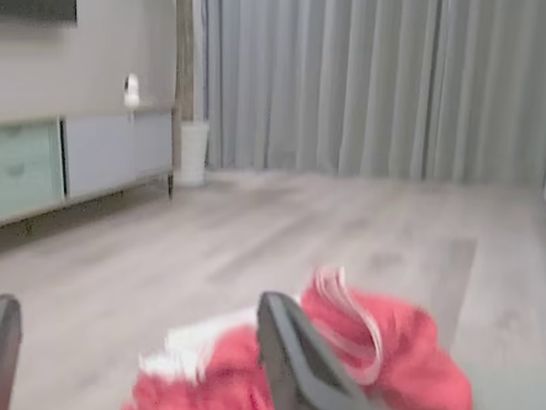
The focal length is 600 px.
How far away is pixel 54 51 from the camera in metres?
2.76

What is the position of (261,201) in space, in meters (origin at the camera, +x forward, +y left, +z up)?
(3.199, 0.064, 0.013)

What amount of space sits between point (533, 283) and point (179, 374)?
1775 millimetres

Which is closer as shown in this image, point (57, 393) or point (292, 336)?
point (292, 336)

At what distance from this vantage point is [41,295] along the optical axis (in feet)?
5.61

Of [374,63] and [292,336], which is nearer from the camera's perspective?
[292,336]

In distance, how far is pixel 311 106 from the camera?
4.10 meters

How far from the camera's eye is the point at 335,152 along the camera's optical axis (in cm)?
409.7

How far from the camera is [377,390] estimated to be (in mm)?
449

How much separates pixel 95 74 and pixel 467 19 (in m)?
2.10

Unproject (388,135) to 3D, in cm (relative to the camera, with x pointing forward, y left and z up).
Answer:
(397.5, -67.9, 41.4)

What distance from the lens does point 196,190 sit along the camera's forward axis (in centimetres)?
346.4

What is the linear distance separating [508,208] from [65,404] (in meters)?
2.46

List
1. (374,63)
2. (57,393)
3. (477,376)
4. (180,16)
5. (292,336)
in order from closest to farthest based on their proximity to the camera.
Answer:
(292,336) → (477,376) → (57,393) → (180,16) → (374,63)

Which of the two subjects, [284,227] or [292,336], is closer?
[292,336]

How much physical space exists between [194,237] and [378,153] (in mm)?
1880

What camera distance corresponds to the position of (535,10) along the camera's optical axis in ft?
11.93

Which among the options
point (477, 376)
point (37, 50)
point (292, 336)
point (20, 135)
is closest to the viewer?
point (292, 336)

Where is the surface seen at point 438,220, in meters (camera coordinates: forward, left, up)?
(2.791, -0.685, -0.074)

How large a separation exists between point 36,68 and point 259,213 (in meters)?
1.23

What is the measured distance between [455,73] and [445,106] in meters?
0.19

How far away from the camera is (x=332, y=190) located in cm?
350.8

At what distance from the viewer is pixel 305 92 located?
13.455 feet
